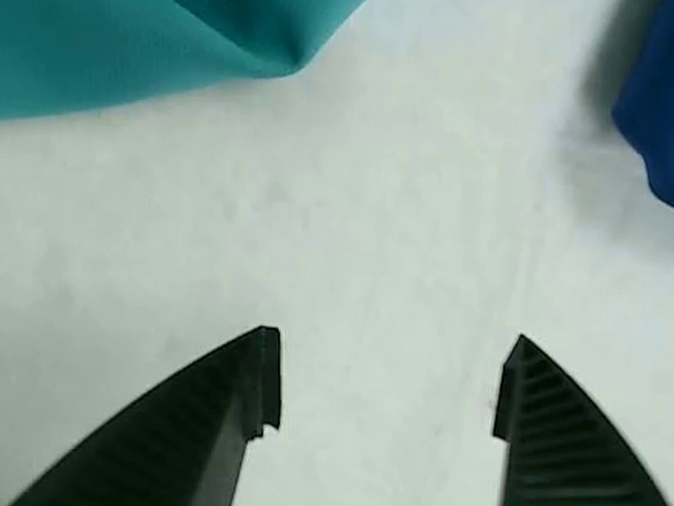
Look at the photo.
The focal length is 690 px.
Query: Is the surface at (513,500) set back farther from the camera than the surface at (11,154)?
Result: Nope.
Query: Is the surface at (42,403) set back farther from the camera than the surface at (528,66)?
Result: Yep.
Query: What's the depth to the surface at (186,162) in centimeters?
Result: 18.4 centimeters.
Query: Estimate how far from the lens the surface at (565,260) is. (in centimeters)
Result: 19.5 centimeters.
